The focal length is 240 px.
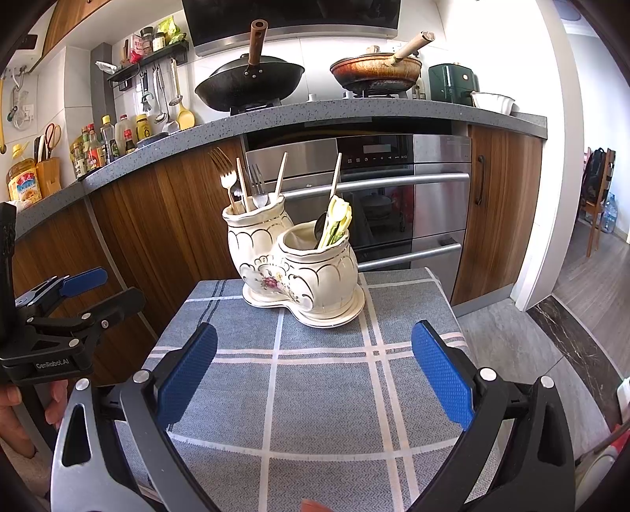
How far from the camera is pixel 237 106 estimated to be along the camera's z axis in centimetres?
60.6

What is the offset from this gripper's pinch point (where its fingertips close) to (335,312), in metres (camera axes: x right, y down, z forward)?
(0.028, 0.029, 0.158)

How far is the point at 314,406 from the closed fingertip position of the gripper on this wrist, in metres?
0.140

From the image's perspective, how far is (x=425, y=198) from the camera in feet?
1.889

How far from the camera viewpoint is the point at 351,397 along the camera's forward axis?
0.705 ft

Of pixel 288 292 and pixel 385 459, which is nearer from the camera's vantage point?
pixel 385 459

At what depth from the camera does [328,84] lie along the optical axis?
86.6 cm

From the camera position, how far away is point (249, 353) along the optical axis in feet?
0.930

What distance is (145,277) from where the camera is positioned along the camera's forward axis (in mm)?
577

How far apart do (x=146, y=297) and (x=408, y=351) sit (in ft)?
2.345

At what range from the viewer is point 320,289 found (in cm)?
25.8

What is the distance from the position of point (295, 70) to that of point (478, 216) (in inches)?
28.18

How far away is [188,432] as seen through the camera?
7.24 inches

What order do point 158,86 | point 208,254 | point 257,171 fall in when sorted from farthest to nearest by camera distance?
point 158,86 > point 208,254 > point 257,171

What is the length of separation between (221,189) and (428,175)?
1.583 feet

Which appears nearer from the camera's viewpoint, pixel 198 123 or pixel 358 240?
pixel 358 240

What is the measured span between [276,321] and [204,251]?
1.117 ft

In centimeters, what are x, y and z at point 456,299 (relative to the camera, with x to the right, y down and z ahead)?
(54.6, 15.6, 79.1)

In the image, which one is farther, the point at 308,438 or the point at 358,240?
the point at 358,240

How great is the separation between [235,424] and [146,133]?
1133mm

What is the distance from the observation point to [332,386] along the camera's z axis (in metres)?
0.230

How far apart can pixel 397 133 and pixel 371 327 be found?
457 mm

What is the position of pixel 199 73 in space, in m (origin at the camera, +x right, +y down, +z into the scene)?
(-0.495, -0.811, 0.745)

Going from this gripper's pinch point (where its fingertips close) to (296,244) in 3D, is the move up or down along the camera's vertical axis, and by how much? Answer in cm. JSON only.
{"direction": "up", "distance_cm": 5.3}

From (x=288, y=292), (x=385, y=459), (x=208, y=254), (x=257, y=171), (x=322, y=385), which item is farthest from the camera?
(x=208, y=254)

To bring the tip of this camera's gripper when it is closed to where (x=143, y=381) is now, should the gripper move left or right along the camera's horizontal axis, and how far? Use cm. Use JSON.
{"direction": "left", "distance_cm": 5.8}

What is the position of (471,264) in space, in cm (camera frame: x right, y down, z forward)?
(55.5, 2.0, 71.3)
